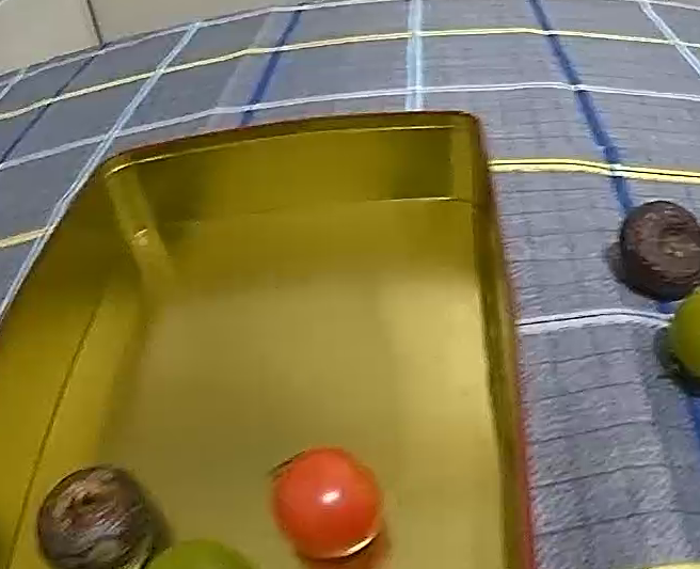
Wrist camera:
the point at (619, 540) observed depth (millimetres): 170
the point at (318, 400) observed depth (millimetres): 228
the point at (60, 17) observed depth (millimetres): 1101
the point at (154, 214) observed depth (millimetres): 316
the point at (691, 525) observed depth (millimetres): 169
the point at (255, 184) observed depth (millimetres): 306
camera depth of the point at (33, 452) (millimetres): 226
